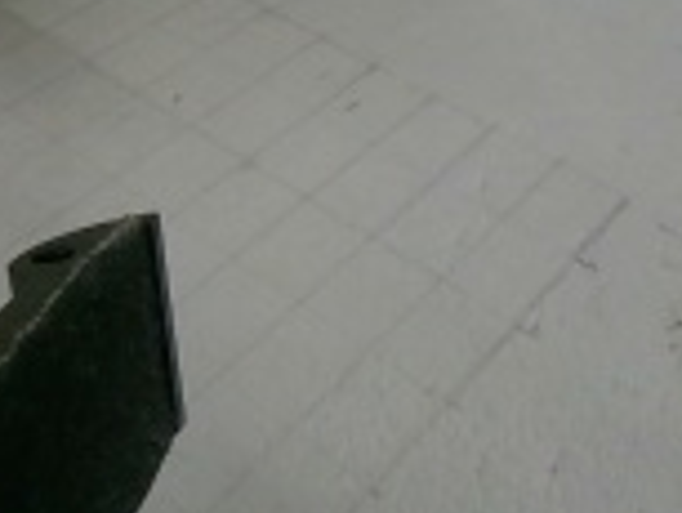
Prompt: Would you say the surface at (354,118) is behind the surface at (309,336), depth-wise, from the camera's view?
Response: yep

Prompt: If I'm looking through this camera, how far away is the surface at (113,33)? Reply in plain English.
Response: The photo places the surface at (113,33) at a depth of 270 mm.

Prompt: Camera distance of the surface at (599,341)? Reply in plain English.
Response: The surface at (599,341) is at a depth of 196 mm.

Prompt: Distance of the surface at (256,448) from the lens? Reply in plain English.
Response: The camera sees the surface at (256,448) at a depth of 185 mm.

